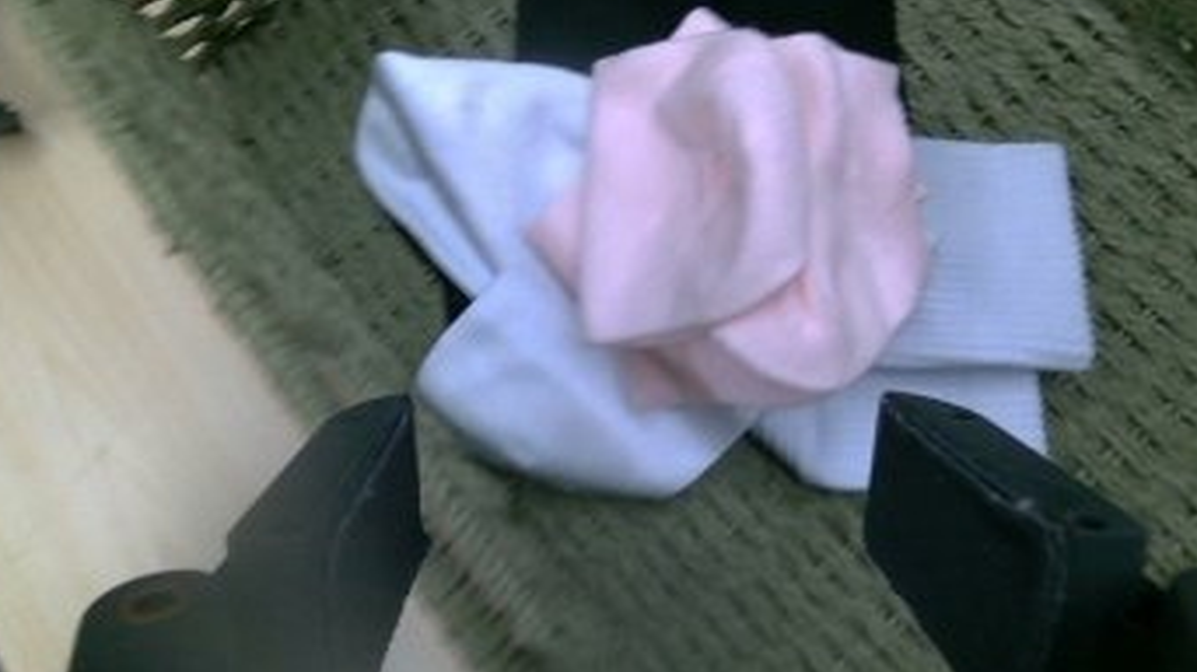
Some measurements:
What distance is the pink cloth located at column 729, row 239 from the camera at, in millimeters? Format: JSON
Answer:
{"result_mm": 187}
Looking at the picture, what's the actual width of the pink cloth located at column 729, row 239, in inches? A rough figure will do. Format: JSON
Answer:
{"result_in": 4}
